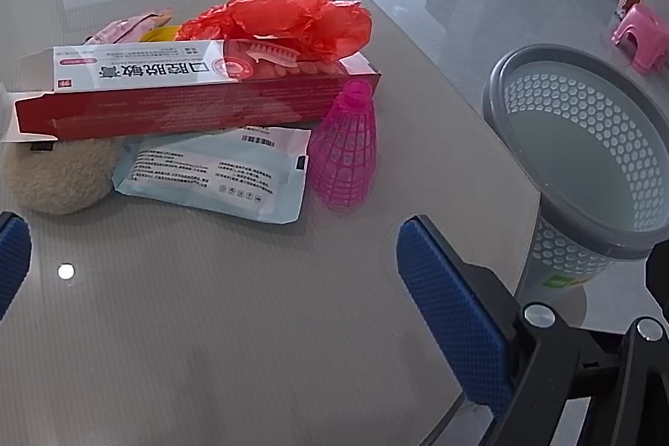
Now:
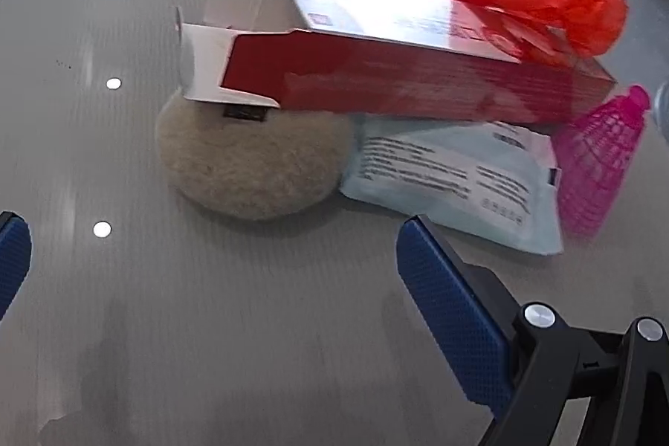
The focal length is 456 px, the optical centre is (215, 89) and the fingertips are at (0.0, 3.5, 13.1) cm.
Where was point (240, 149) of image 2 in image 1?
[39, 169]
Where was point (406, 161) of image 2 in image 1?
[161, 165]
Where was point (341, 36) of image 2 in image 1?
[76, 92]
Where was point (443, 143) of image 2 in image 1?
[192, 149]
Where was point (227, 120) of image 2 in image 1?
[32, 152]
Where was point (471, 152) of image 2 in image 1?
[214, 153]
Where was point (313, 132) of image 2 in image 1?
[80, 153]
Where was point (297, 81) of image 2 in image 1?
[59, 123]
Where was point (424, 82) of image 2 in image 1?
[155, 110]
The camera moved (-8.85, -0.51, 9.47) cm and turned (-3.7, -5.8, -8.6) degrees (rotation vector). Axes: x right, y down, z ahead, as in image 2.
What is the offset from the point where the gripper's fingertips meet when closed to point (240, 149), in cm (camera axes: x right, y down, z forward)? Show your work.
Match in image 1: (39, 169)
Lens distortion: too large to triangulate
Depth by eye: about 16.1 cm
Right of the camera = (x - centre x) * depth / focal length = (240 - 215) * 16.1 / 456 = 0.9 cm
Down from the camera = (y - centre y) * depth / focal length = (149 - 89) * 16.1 / 456 = 2.1 cm
Offset = (right, down, depth) - fingertips = (0.9, 2.1, 16.1) - (0.0, 3.5, 13.1) = (0.9, -1.4, 3.0) cm
Between the fingers? no
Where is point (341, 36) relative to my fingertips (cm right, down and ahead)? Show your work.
Match in image 1: (76, 92)
Lens distortion: small
Without the rotation = (76, 92) rotated by (3.7, 5.8, 8.6) degrees = (128, 46)
Disparity in x = 128 - 341 = -213 px
Pixels from centre = 128 - 215 = -87 px
Depth = (focal length * move right - pixels from centre * move ahead) / disparity = (456 * (-8.85) - (-87) * 9.47) / (-213) = (-4035.6 - (-823.89)) / (-213) = -3211.71 / (-213) = 15.1 cm
Right of the camera = (x - centre x) * depth / focal length = (341 - 215) * 15.1 / 456 = 4.2 cm
Down from the camera = (y - centre y) * depth / focal length = (36 - 89) * 15.1 / 456 = -1.8 cm
Offset = (right, down, depth) - fingertips = (4.2, -1.8, 15.1) - (0.0, 3.5, 13.1) = (4.2, -5.3, 2.0) cm
Between the fingers? no
